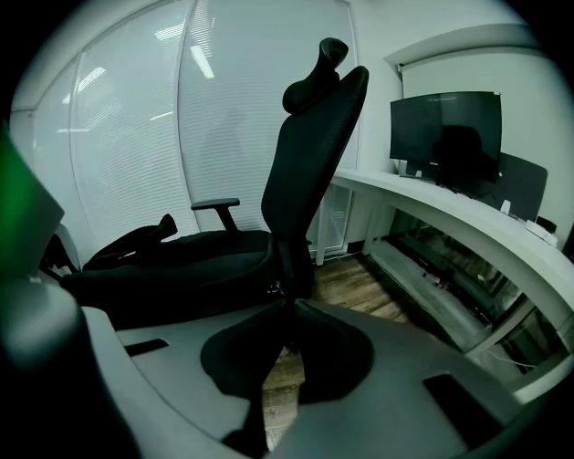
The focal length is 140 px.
From the lens, the spot at [383, 197] is about 405 millimeters away.
The actual distance between the spot at [325, 163] and the spot at [383, 197] is close to 295 millimeters.
The spot at [338, 277] and the spot at [225, 145] are 1236 millimeters apart.
The spot at [401, 254] and the spot at [342, 261] sit about 658 millimeters from each other.
In the depth comparison of the spot at [388, 136] and the spot at [325, 163], the closer one is the spot at [325, 163].
